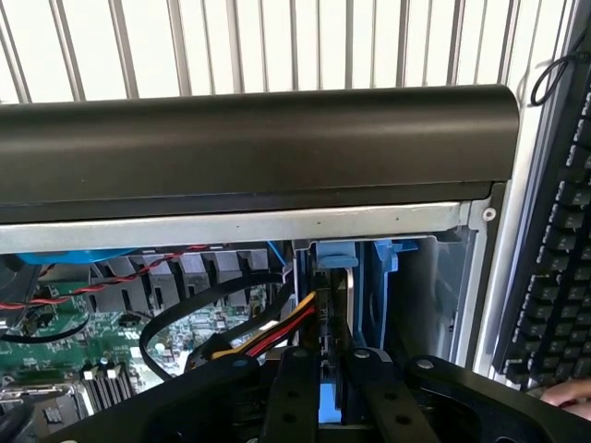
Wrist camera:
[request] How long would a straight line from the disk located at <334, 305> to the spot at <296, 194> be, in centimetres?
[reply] The disk located at <334, 305> and the spot at <296, 194> sit about 6.4cm from each other.
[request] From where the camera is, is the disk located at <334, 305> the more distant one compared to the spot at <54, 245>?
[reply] yep
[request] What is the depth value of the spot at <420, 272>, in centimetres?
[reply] From the lens, the spot at <420, 272> is about 20.3cm away.
